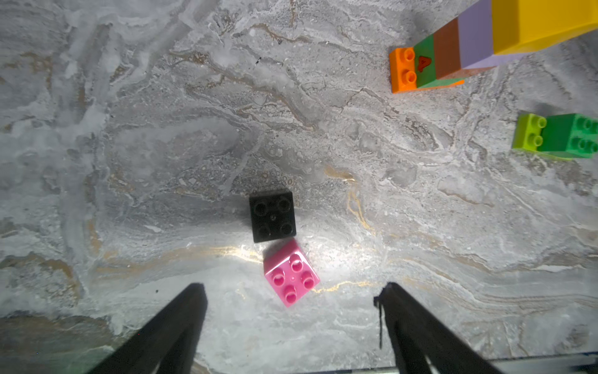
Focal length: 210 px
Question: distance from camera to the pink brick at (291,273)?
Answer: 16.0cm

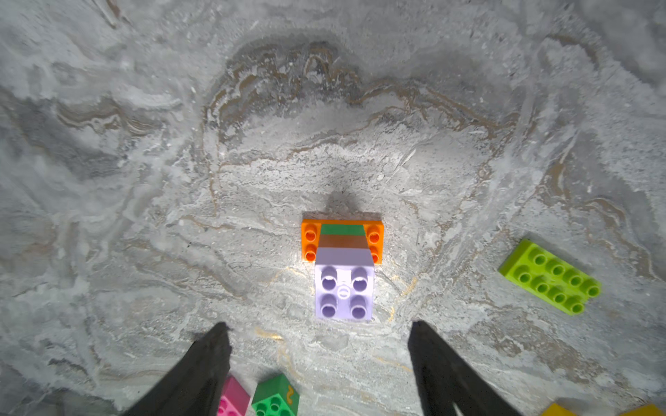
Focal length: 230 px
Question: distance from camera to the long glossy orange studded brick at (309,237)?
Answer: 17.8cm

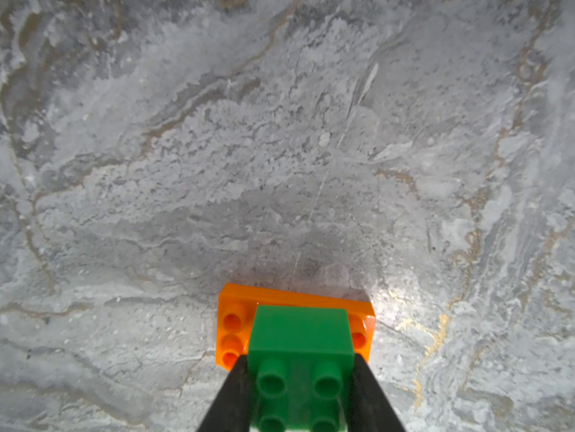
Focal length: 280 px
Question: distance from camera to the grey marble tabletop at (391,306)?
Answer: 11.9cm

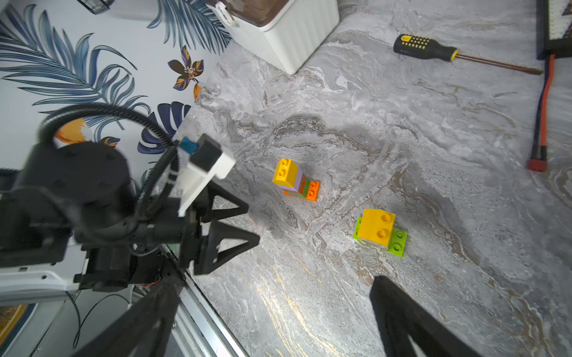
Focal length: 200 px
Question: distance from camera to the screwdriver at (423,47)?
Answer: 33.4cm

